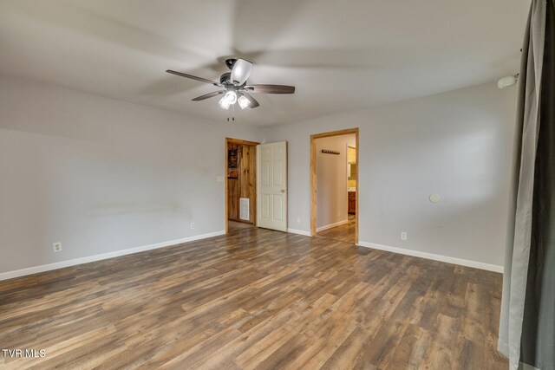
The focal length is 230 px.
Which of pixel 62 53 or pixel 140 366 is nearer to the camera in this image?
pixel 140 366

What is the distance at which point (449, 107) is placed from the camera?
3.30 metres

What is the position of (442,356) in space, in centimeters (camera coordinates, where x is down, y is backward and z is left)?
(117, -159, -112)

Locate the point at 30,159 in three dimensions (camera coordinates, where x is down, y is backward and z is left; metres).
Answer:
(-0.32, -2.95, 3.11)

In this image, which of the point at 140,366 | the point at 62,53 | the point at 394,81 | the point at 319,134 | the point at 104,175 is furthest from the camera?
the point at 319,134

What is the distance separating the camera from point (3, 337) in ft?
5.88

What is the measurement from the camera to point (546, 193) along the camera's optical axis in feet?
3.13

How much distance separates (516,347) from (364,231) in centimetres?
325

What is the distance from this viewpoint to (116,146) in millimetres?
3625

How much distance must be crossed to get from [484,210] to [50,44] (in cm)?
518

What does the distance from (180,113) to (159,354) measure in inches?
150

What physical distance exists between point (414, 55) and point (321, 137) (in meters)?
2.53

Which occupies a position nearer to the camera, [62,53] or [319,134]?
[62,53]

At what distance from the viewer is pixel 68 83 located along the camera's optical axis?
9.86ft

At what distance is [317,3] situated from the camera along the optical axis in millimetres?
1663

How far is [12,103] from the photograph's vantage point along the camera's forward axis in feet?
9.27

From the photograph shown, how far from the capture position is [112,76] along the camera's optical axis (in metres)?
2.79

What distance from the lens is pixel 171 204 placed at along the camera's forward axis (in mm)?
4266

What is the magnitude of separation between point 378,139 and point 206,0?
3266 mm

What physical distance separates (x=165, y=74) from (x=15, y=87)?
188cm

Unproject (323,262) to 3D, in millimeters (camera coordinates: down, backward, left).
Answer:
(1110, -3328, -660)

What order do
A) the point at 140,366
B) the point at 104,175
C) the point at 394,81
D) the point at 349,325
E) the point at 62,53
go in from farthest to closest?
1. the point at 104,175
2. the point at 394,81
3. the point at 62,53
4. the point at 349,325
5. the point at 140,366
